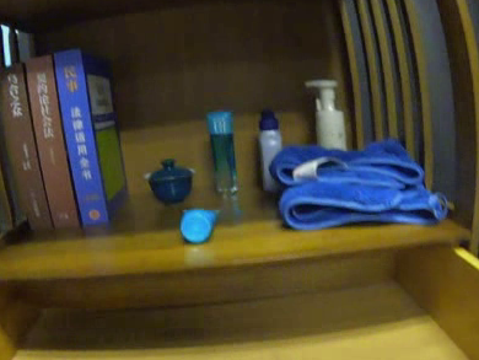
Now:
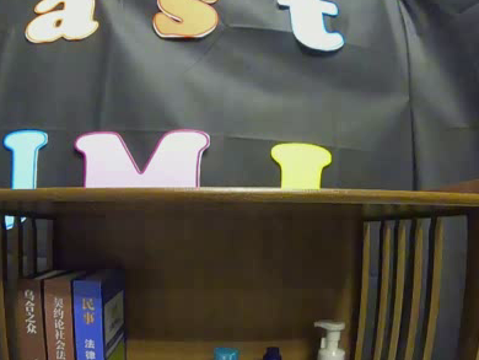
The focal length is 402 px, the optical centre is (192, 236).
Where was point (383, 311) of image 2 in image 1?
[374, 73]
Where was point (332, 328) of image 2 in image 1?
[324, 86]
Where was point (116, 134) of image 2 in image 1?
out of view
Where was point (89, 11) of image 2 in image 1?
out of view
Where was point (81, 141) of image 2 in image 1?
out of view
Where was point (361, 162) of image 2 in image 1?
out of view
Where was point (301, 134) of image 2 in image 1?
out of view
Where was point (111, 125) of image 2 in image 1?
out of view
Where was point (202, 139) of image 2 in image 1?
out of view
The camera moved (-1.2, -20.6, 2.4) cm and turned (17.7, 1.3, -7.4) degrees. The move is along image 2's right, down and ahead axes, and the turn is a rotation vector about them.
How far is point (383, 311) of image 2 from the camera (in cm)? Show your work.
In image 1: (374, 73)
Lens distortion: too large to triangulate
Estimated depth ≈ 54.8 cm
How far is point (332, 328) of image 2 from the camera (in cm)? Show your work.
In image 1: (324, 86)
Lens distortion: too large to triangulate
Estimated depth ≈ 56.9 cm
